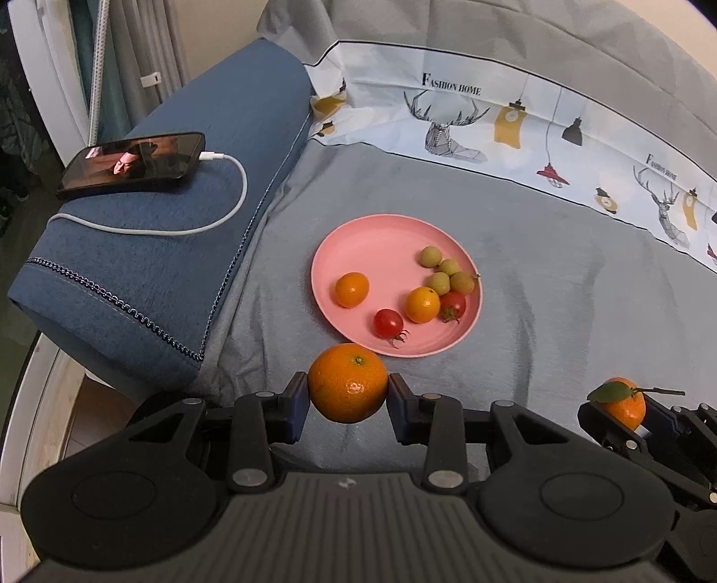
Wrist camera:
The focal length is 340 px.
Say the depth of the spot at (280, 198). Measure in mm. 459
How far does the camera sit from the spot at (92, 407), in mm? 683
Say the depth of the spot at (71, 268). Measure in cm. 19.4
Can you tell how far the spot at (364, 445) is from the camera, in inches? 11.8
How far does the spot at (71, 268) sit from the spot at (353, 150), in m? 0.470
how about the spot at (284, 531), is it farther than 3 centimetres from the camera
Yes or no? Yes.
